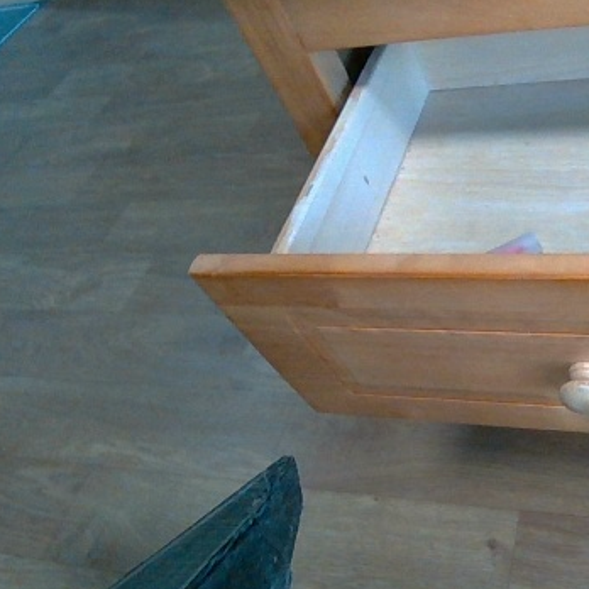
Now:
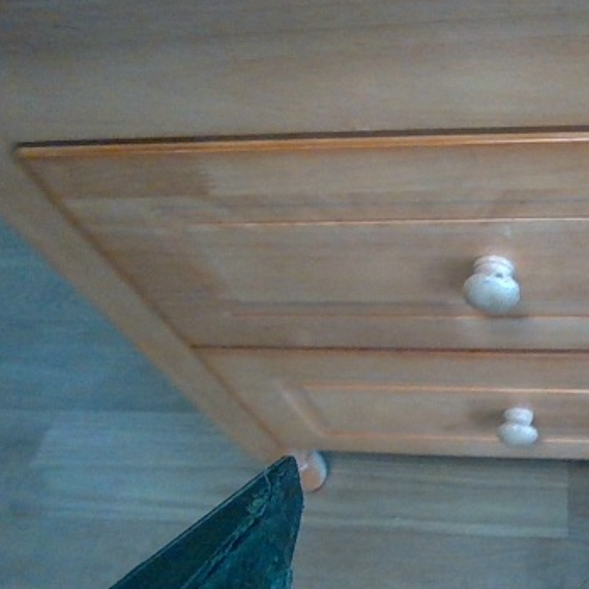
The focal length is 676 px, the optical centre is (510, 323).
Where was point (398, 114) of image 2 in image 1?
[559, 15]
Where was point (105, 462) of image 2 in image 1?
hidden
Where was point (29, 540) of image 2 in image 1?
[243, 407]
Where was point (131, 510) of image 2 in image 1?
hidden
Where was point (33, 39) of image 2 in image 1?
out of view
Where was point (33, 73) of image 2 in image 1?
[334, 0]
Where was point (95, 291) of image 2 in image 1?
hidden
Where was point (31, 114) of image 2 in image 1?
[325, 29]
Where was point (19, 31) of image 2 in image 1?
out of view
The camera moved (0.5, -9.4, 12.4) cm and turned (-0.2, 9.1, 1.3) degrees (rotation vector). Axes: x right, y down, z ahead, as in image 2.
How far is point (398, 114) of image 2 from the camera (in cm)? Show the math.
Match in image 1: (559, 15)
Lens distortion: small
With the camera's turn undone = (559, 15) rotated by (0.2, -9.1, -1.3) degrees = (444, 12)
Parallax in y = 12 - 114 = -102 px
Pixels from centre = 12 - 323 = -311 px
Depth = (focal length * move down - pixels from centre * move ahead) / parallax = (676 * (-9.4) - (-311) * 12.4) / (-102) = (-6354.4 - (-3856.4)) / (-102) = -2498 / (-102) = 24.5 cm
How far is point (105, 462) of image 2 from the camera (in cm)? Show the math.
Match in image 1: hidden, so can't triangulate
Depth by eye: about 64.5 cm
